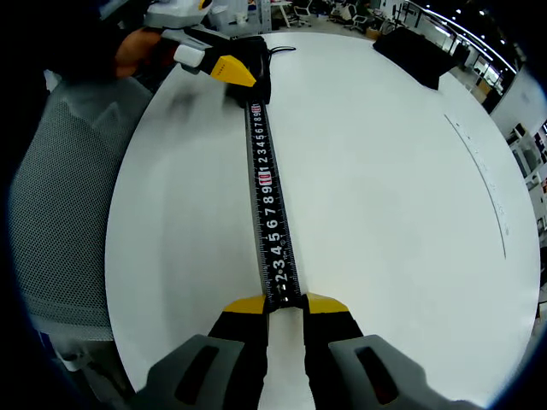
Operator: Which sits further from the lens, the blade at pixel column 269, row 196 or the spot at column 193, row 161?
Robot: I think the spot at column 193, row 161.
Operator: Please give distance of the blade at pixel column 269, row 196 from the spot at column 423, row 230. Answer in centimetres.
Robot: ~15.2 centimetres
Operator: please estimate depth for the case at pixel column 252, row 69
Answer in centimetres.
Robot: Depth: 15.6 centimetres.
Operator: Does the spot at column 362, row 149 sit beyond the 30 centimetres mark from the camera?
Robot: No
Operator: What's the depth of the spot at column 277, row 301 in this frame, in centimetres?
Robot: The camera is 10.9 centimetres from the spot at column 277, row 301.
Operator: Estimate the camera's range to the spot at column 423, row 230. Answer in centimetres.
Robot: About 13.7 centimetres.
